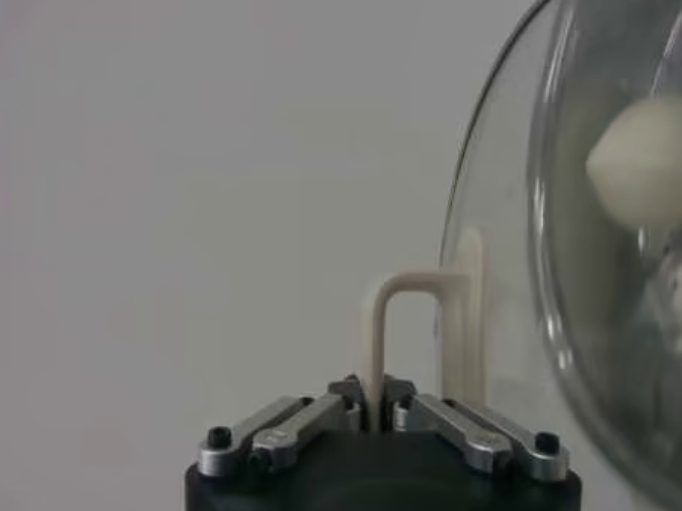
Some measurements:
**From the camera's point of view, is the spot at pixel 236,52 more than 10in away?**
yes

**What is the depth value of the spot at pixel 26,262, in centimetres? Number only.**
53.2

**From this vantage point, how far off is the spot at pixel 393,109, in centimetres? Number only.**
53.0

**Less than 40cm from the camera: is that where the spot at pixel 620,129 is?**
yes

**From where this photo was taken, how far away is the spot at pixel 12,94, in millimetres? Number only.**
535

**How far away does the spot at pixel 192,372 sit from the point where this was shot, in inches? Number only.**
20.7

